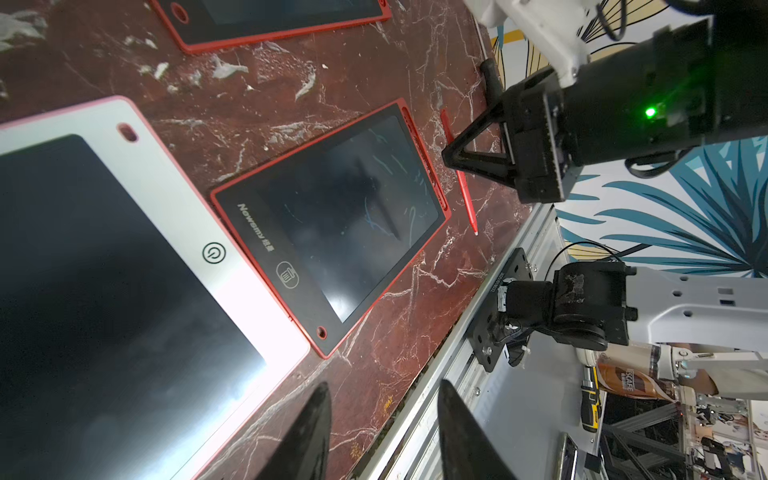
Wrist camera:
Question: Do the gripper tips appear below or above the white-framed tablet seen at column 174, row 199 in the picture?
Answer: below

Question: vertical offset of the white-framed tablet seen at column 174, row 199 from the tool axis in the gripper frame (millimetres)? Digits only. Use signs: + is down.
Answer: -35

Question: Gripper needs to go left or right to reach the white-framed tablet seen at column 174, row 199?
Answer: left

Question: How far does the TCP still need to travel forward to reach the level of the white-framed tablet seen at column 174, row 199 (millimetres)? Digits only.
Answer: 91

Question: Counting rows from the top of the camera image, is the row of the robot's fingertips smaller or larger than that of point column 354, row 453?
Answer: smaller

